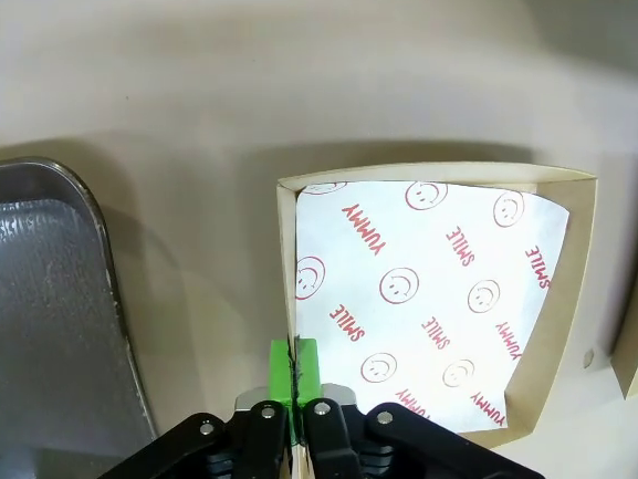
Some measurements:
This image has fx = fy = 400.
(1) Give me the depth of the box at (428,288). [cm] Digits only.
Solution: 16.2
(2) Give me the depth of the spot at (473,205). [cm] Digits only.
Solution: 15.4
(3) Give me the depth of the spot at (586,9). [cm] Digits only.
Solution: 14.3
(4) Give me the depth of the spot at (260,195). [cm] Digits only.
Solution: 15.4
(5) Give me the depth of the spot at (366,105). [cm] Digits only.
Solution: 14.9
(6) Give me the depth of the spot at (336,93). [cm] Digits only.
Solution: 14.6
